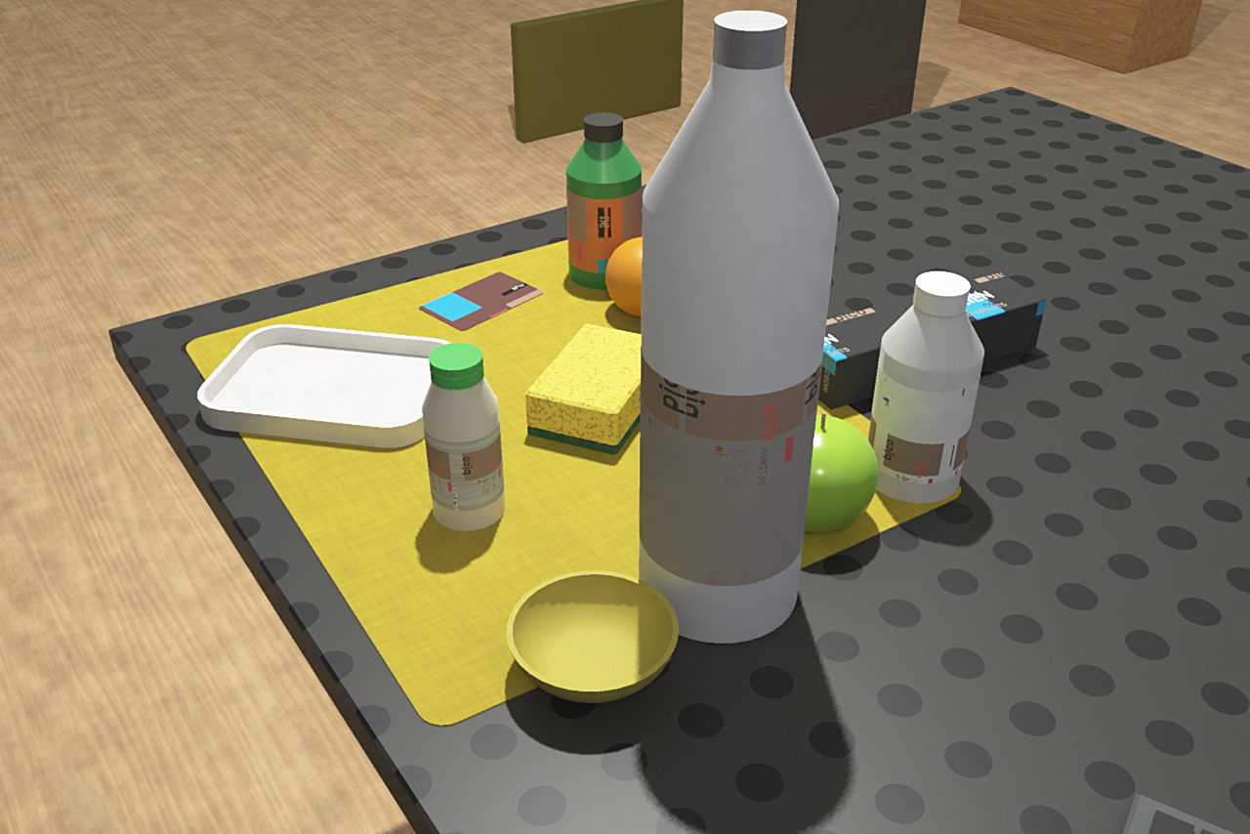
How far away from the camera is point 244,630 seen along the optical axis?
5.179ft

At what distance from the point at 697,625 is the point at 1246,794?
267 millimetres

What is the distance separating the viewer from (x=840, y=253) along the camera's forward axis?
1.021 meters

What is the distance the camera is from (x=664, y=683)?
610mm

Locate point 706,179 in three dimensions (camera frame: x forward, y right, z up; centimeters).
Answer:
(50.5, 3.4, 10.0)

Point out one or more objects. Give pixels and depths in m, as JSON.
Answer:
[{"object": "tray", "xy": [322, 386], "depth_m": 0.837}, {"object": "bowl", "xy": [592, 635], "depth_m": 0.631}]

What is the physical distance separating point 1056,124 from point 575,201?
62.5cm

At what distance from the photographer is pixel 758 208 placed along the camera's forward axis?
502 mm

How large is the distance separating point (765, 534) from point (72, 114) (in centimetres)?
315.3

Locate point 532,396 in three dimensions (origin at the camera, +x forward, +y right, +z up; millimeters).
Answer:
(773, -59, 14)

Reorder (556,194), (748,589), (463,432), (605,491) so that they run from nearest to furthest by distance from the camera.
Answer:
(748,589) → (463,432) → (605,491) → (556,194)

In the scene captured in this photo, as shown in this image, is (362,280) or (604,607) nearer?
(604,607)

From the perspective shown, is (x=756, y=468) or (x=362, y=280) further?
(x=362, y=280)

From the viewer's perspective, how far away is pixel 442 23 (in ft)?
12.863

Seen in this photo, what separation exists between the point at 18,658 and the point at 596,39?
2.060 metres

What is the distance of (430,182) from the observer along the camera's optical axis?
111.29 inches

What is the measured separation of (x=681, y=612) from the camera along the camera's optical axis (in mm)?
628

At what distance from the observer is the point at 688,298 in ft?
1.726
